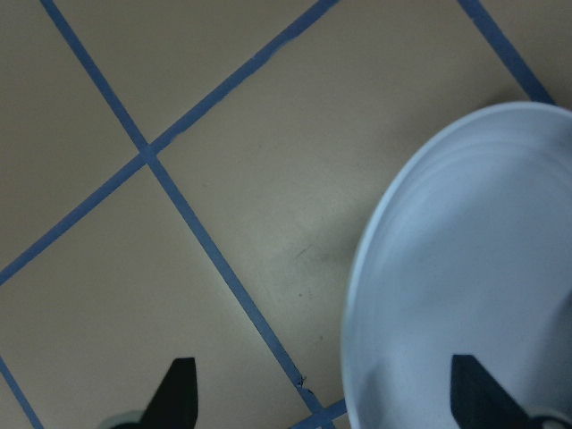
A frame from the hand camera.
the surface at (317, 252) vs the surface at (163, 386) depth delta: 6.6 inches
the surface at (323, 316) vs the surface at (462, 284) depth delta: 3.3 inches
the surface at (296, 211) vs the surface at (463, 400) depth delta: 6.2 inches
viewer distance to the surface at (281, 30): 11.2 inches
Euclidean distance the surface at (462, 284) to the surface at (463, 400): 3.4 inches
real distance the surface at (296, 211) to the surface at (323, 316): 3.0 inches
